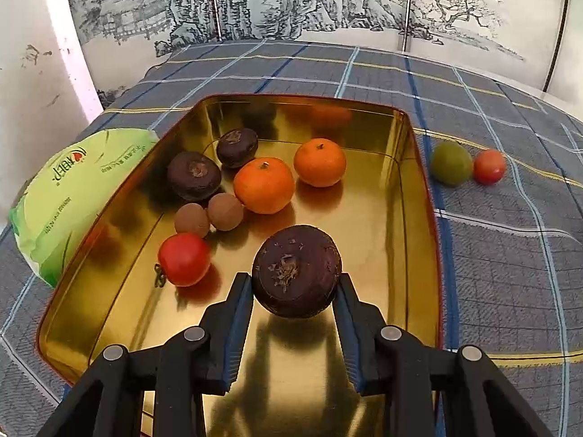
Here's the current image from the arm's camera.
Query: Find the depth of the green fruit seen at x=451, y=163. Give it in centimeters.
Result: about 19.3 cm
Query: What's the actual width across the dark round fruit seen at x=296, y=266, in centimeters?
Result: about 3.4 cm
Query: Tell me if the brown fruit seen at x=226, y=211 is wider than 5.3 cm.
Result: nope
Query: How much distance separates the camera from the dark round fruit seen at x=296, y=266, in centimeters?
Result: about 10.6 cm
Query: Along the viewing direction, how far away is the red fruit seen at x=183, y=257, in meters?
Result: about 0.142 m
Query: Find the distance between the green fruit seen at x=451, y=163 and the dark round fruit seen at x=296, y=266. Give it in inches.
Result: about 6.4 in
